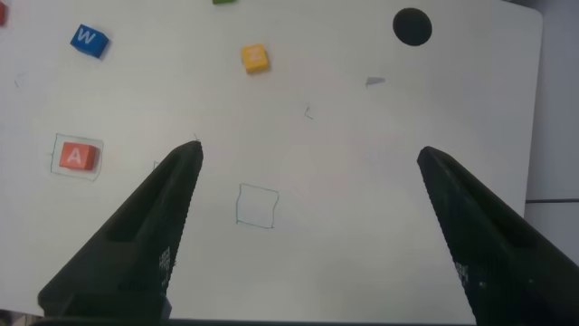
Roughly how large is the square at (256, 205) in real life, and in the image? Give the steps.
Real span ≈ 5.0 cm
Edge pixels: (252, 226), (260, 187)
Apparent span = √((260 - 252)² + (226 - 187)²) = 40 px
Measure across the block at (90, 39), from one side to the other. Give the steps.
Real span ≈ 3.0 cm
Edge pixels: (84, 52), (95, 30)
Apparent span = √((95 - 84)² + (52 - 30)²) = 25 px
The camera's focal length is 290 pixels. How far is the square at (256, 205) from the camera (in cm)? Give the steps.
Depth = focal length · real span / apparent span = 290 · 5.0 / 40 = 36.2 cm
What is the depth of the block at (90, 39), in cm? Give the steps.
Depth = focal length · real span / apparent span = 290 · 3.0 / 25 = 34.8 cm
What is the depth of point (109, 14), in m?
0.381
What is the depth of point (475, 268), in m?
0.084
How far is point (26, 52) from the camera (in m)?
0.365
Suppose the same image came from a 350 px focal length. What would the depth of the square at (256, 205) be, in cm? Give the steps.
Depth = focal length · real span / apparent span = 350 · 5.0 / 40 = 43.8 cm
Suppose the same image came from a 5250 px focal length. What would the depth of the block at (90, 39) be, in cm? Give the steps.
Depth = focal length · real span / apparent span = 5250 · 3.0 / 25 = 630.0 cm
